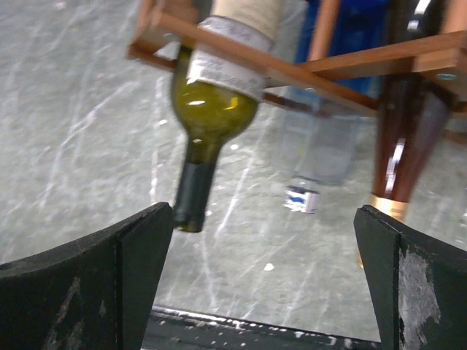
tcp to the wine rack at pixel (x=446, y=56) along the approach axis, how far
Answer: 50 mm
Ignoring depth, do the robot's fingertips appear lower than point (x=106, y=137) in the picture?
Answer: yes
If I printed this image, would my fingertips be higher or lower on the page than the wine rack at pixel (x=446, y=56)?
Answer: lower
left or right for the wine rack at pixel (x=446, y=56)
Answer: right
